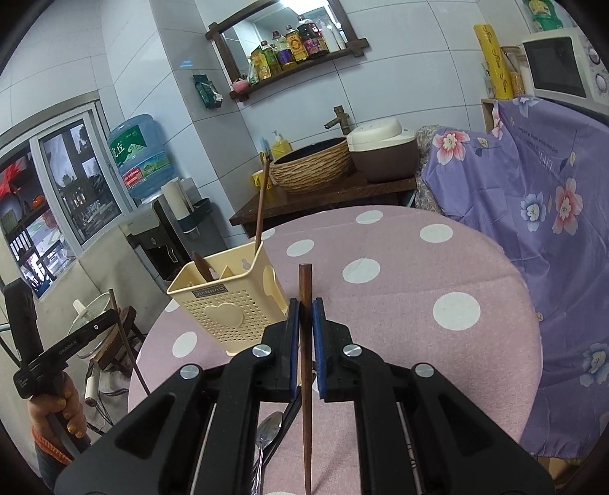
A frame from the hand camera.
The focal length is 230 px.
Camera distance of the spot at [227, 324] (metres)? A rough figure will do. Approximately 0.30 m.
Depth check: which is nearer the camera, the spot at [377, 216] or the spot at [365, 295]? The spot at [365, 295].
Between the spot at [330, 391] and the spot at [330, 98], how much farther out is the latter (metres)? A rough figure will do. Approximately 0.93 m.
How far from the camera would you say the spot at [367, 66] is (metres)? A rough figure will do. Approximately 0.85 m.
Tell me how far into the scene the spot at [487, 135] sits, measured from the camera. In metres, please. A rough figure will do. Approximately 0.55 m.
Could you work out the distance between the spot at [330, 98] and the spot at [227, 324] (metres)? A rough figure will do. Approximately 1.12 m.
Quick check: how far is the spot at [377, 216] from the spot at [330, 391] (metres)? A rough figure will do. Approximately 0.54 m.
